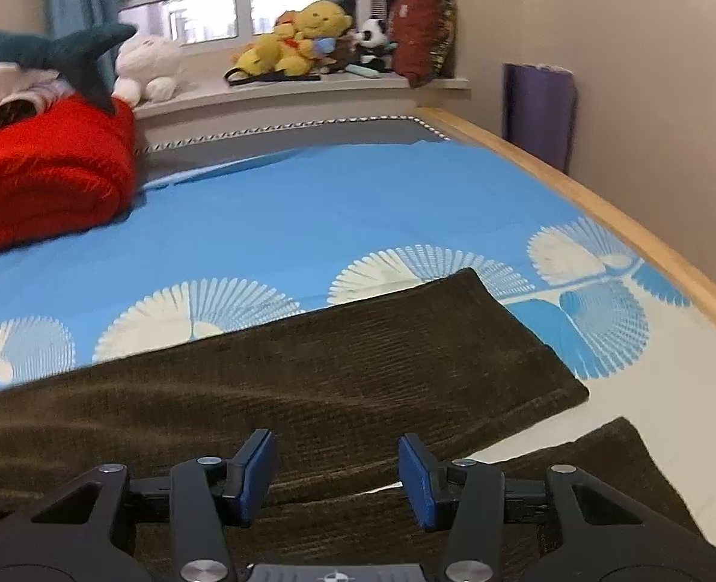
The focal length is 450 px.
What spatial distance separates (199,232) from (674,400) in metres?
0.745

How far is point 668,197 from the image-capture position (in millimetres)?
887

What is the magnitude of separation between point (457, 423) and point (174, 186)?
0.830m

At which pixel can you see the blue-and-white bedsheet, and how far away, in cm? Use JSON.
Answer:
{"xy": [342, 216], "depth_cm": 77.1}

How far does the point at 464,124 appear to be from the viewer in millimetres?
1166

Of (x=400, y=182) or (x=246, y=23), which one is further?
(x=246, y=23)

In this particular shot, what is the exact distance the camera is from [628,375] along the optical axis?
0.439 metres

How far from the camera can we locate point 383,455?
0.371 m

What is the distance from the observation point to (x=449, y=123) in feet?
3.900

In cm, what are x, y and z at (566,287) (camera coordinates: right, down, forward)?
(28.8, -1.1, 57.9)

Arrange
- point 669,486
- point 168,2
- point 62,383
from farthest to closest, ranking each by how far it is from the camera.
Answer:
point 168,2
point 62,383
point 669,486

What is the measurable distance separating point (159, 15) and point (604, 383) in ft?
7.450

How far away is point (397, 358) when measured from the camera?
475 mm

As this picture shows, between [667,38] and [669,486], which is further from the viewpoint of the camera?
[667,38]

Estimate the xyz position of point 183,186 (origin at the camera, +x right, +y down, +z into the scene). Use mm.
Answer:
(-385, -240, 938)

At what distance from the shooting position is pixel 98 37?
2.366 feet

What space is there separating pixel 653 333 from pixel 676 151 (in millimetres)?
639

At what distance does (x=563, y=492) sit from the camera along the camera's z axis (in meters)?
0.077
